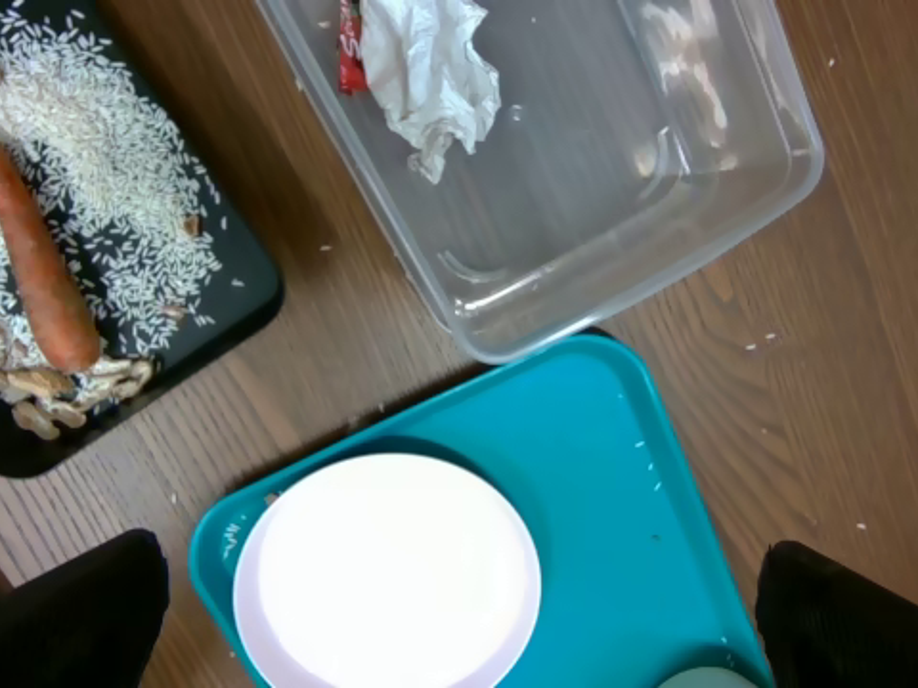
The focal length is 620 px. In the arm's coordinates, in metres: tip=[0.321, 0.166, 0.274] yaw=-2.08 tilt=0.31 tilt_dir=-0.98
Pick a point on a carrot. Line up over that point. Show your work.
Carrot: at (33, 249)
Spot straight below the gripper: (393, 319)
Offset right in the image ≈ -0.185 m
Offset up in the image ≈ 0.040 m
Image right, in the arm's axes = (cos(yaw), sin(yaw)) = (cos(-2.08), sin(-2.08)) = (-0.487, -0.873)
Image up, in the arm's axes = (-sin(yaw), cos(yaw)) = (0.873, -0.487)
Move = offset right × image right + offset up × image up = -0.185 × (-0.487, -0.873) + 0.040 × (0.873, -0.487) = (0.125, 0.142) m
Goal = tip + move = (0.321, 0.166) + (0.125, 0.142) = (0.446, 0.308) m
Length of the move = √(0.125² + 0.142²) = 0.189 m
Lined up already (within 0.02 m)? 0.189 ≥ 0.02, so no
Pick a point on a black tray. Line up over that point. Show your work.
Black tray: at (196, 287)
Spot straight below the gripper: (393, 319)
Offset right in the image ≈ -0.110 m
Offset up in the image ≈ 0.019 m
Image right, in the arm's axes = (cos(yaw), sin(yaw)) = (cos(-2.08), sin(-2.08)) = (-0.487, -0.873)
Image up, in the arm's axes = (-sin(yaw), cos(yaw)) = (0.873, -0.487)
Move = offset right × image right + offset up × image up = -0.110 × (-0.487, -0.873) + 0.019 × (0.873, -0.487) = (0.070, 0.087) m
Goal = tip + move = (0.321, 0.166) + (0.070, 0.087) = (0.391, 0.253) m
Length of the move = √(0.070² + 0.087²) = 0.112 m
Lined up already (within 0.02 m)? 0.112 ≥ 0.02, so no
